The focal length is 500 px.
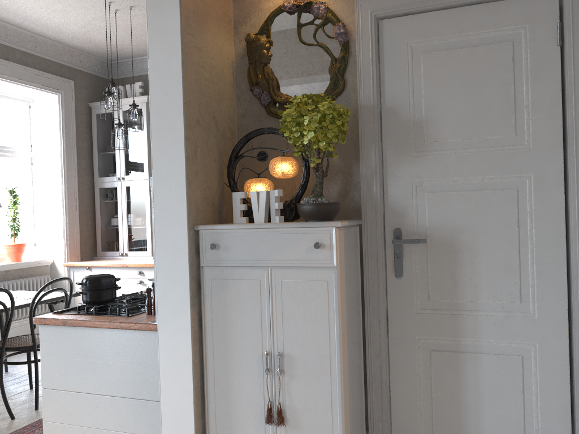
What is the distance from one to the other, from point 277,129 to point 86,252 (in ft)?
15.1

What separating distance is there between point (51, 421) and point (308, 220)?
65.4 inches

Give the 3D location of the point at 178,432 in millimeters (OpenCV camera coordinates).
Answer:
(-574, 934, 2175)

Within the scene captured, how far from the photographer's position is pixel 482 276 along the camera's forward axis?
2159 mm

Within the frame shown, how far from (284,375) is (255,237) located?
580 mm

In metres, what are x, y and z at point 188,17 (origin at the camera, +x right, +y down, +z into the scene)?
(-0.53, -0.87, 2.18)

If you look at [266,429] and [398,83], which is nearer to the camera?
[266,429]

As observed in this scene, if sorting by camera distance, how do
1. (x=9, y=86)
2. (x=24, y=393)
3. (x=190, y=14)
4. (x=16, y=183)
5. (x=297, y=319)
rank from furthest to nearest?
(x=16, y=183), (x=9, y=86), (x=24, y=393), (x=190, y=14), (x=297, y=319)

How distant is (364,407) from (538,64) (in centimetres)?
166

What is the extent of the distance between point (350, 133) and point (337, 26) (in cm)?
51

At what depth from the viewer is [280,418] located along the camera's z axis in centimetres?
204

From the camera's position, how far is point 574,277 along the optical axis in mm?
2009

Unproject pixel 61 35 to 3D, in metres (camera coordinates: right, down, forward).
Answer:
(-2.66, -1.93, 5.33)

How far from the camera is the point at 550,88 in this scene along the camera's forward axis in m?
2.06

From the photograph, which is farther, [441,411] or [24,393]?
[24,393]

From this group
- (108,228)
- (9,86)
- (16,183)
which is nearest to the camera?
(9,86)

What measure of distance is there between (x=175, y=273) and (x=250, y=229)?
15.7 inches

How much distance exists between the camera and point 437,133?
2.21 meters

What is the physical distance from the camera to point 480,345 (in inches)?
85.5

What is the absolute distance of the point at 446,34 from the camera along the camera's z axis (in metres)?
2.19

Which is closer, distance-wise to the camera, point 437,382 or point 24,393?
point 437,382

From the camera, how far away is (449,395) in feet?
7.27

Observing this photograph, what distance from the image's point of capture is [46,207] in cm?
579
